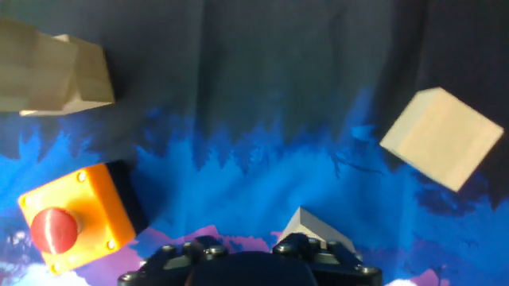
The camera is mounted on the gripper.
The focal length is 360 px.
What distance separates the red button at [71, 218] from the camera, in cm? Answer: 29.3
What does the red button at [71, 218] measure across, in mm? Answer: 40
